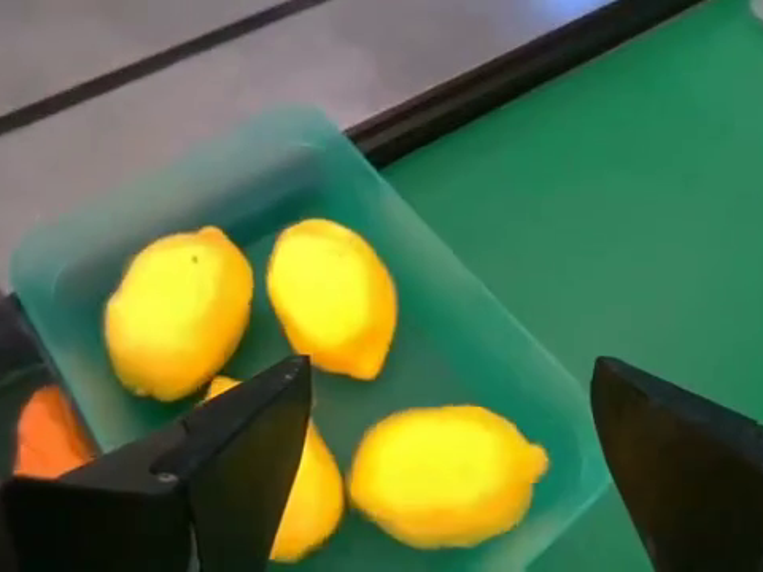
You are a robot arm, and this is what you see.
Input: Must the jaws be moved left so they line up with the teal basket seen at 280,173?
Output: Yes.
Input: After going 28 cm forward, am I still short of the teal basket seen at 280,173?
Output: No.
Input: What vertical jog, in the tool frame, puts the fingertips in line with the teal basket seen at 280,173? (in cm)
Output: 2.7 cm up.
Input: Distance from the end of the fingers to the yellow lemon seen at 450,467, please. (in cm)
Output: ~7.2 cm.
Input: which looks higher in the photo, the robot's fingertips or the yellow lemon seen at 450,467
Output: The robot's fingertips.
